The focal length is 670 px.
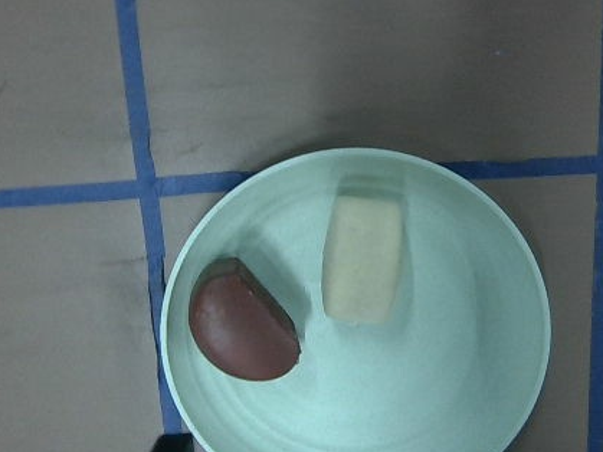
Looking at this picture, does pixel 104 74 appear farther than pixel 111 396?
No

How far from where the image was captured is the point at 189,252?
1.097 ft

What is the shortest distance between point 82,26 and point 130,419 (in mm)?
215

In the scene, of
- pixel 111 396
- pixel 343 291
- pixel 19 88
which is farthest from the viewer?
pixel 111 396

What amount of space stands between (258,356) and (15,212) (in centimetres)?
15.1

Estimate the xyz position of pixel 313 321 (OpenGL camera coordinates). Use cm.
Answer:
(0.6, -5.2, -36.5)

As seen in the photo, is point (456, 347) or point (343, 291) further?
point (456, 347)

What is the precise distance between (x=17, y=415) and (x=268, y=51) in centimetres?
24.8

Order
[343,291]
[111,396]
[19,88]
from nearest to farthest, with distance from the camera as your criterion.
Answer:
[343,291] < [19,88] < [111,396]

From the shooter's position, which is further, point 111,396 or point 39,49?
point 111,396

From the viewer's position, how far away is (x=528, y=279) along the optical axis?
338 millimetres

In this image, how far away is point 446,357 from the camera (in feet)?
1.202

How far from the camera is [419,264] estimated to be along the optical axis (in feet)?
1.163

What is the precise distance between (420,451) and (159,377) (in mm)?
152

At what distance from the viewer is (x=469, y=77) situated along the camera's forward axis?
1.088ft

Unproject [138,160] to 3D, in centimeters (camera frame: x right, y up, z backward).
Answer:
(-8.4, 3.4, -35.1)

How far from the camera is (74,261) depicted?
36.6cm

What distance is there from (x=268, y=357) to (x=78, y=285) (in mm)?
116

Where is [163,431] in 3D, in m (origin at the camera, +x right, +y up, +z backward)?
(-0.078, -0.117, -0.389)

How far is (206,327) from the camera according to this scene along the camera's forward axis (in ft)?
1.061

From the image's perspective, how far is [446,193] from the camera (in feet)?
1.084

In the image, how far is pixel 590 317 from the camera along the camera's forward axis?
36.0 centimetres

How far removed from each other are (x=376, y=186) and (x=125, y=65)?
0.140m
